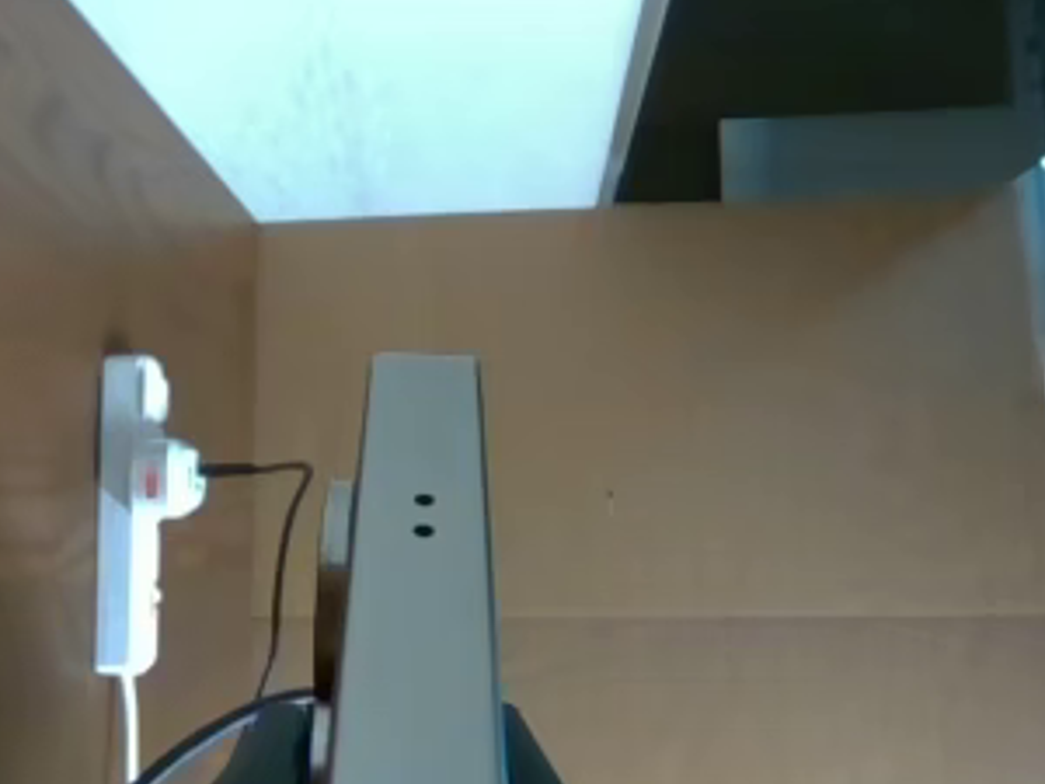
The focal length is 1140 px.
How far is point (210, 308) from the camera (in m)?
1.023
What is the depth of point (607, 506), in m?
1.103
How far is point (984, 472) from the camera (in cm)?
105.4
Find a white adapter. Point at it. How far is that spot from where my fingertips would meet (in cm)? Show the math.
Where the fingertips would meet: at (387, 764), depth ≈ 9.5 cm
White adapter: at (148, 465), depth ≈ 71.5 cm
Forward = object depth − fingertip depth = 71.5 − 9.5 = 62.0 cm
Right of the fingertips ≈ -15.8 cm
Down from the fingertips ≈ 3.0 cm
Distance = √(forward² + right² + down²) = √(62.0² + (-15.8)² + 3.0²) = 64.1 cm
